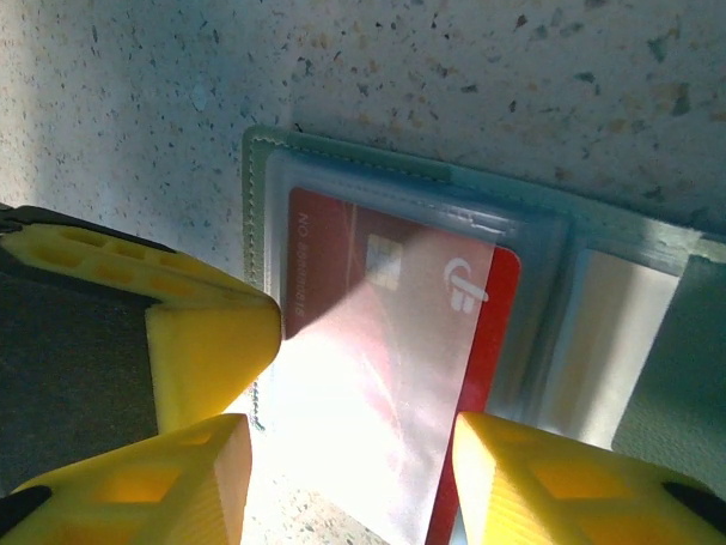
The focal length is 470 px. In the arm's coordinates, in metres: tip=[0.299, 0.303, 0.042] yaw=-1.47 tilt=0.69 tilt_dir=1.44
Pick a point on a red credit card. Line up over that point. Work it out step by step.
Red credit card: at (343, 246)
Going straight down, the gripper lands at: (404, 392)
Error right in the picture ≈ -0.016 m
Error up in the picture ≈ 0.032 m
Picture right, in the arm's axes = (cos(yaw), sin(yaw)) = (cos(-1.47), sin(-1.47)) = (0.101, -0.995)
Picture up, in the arm's axes = (-sin(yaw), cos(yaw)) = (0.995, 0.101)
Move = error right × picture right + error up × picture up = -0.016 × (0.101, -0.995) + 0.032 × (0.995, 0.101) = (0.030, 0.019) m
Target = tip + move = (0.299, 0.303) + (0.030, 0.019) = (0.329, 0.322) m
Length of the move = √(0.030² + 0.019²) = 0.036 m
Already lined up (within 0.02 m)? 0.036 ≥ 0.02, so no
